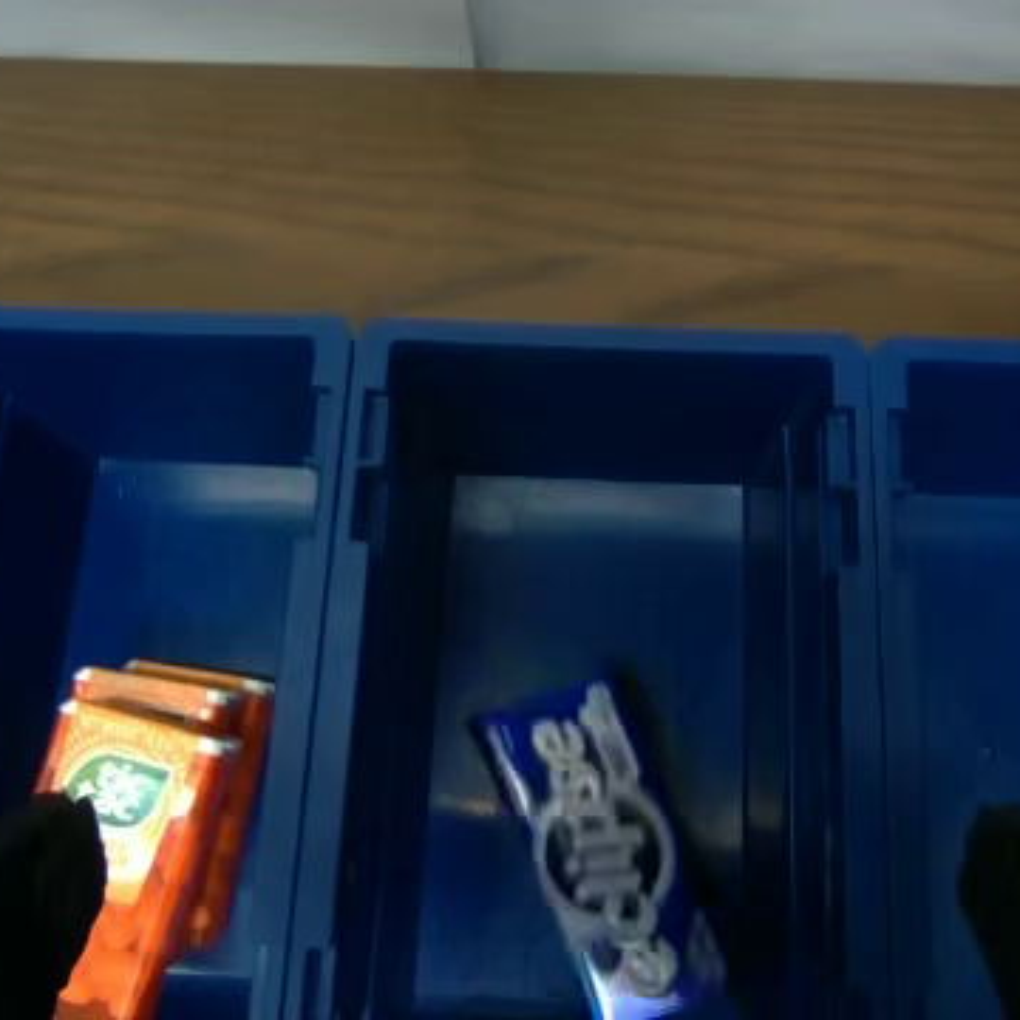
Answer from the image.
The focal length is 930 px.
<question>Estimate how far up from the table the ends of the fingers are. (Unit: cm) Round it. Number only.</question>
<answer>14</answer>
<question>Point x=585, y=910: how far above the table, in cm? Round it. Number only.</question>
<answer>3</answer>
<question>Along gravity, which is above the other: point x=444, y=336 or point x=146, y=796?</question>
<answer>point x=444, y=336</answer>
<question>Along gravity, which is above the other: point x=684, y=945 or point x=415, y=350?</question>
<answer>point x=415, y=350</answer>
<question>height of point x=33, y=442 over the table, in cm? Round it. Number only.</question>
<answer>4</answer>
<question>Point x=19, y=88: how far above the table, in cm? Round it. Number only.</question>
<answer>0</answer>
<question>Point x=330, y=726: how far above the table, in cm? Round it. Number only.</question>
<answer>8</answer>
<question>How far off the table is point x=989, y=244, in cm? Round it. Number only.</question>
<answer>0</answer>
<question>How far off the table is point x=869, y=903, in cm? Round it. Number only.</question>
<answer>8</answer>
